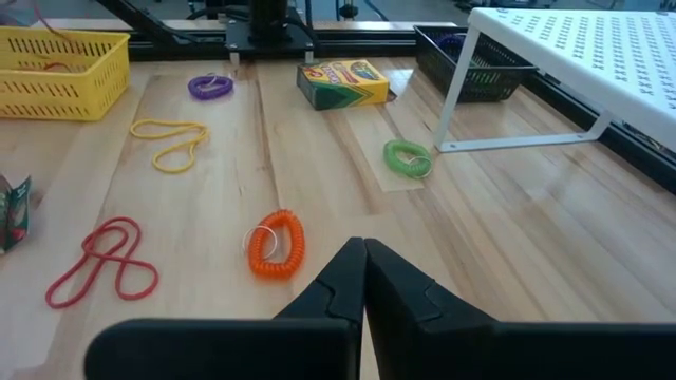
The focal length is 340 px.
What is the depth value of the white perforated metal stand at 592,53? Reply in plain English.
I'd estimate 21.6 cm.

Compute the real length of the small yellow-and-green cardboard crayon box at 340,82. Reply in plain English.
around 10.7 cm

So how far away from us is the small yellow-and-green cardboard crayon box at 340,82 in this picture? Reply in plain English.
Close to 40.4 cm.

